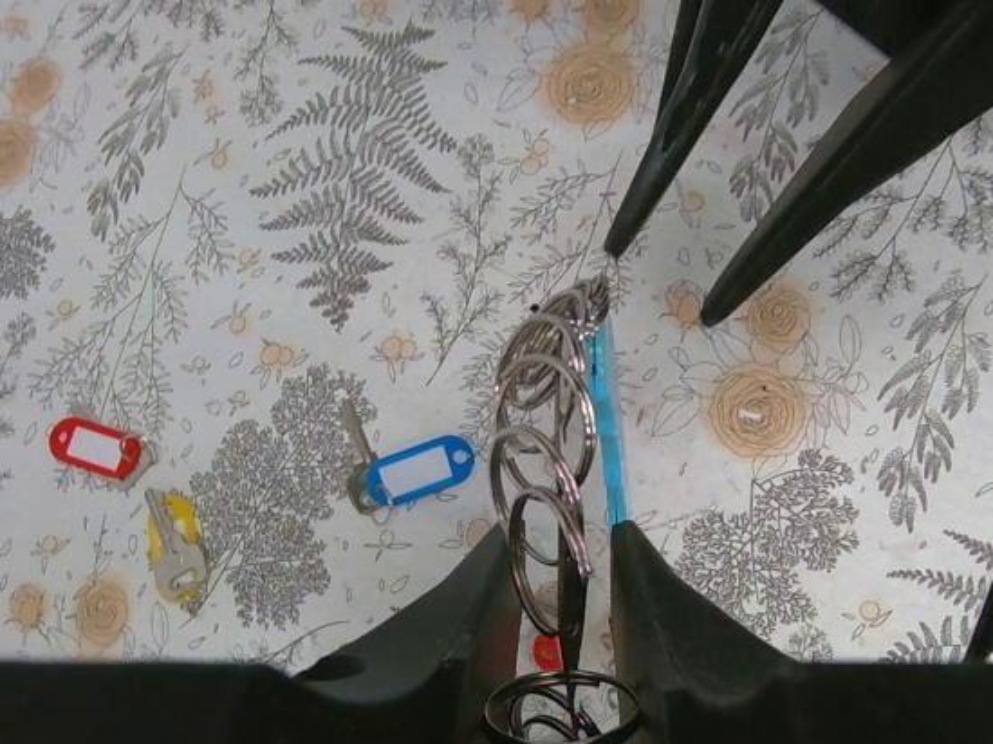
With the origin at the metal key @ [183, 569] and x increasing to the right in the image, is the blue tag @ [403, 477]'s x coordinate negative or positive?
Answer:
Positive.
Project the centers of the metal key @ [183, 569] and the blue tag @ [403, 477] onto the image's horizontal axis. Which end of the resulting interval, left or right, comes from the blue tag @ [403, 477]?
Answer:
Right.
